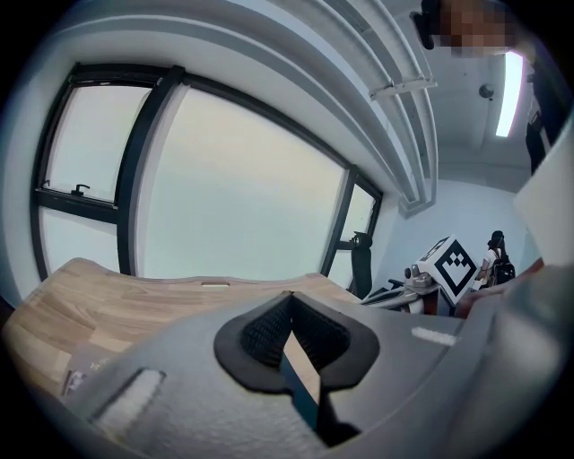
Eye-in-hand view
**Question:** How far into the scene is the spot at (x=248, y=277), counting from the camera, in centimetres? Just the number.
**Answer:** 102.8

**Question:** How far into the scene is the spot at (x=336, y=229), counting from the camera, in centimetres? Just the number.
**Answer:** 141.7

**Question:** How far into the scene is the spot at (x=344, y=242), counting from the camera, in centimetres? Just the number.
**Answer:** 158.2

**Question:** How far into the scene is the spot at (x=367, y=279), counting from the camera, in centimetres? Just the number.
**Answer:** 121.1

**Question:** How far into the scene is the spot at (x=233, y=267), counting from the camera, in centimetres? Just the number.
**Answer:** 93.8

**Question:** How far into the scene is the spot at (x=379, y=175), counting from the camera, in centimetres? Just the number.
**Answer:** 133.1

